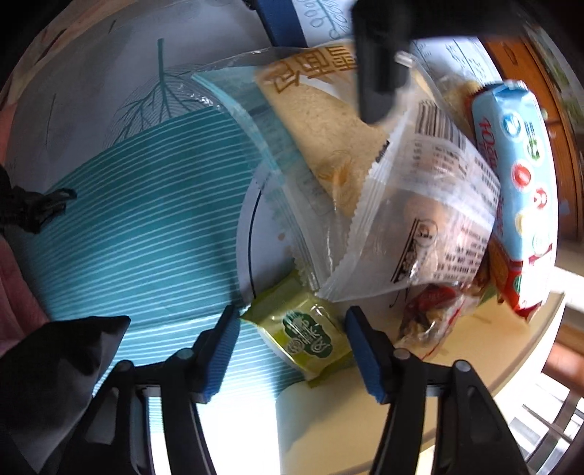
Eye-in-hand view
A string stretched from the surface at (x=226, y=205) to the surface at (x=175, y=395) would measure 4 in.
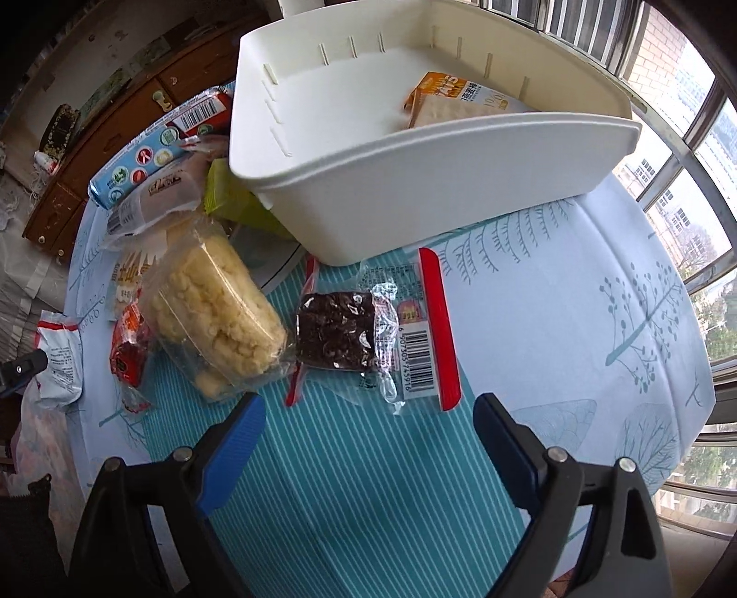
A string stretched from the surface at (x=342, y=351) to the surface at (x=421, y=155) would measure 4 in.
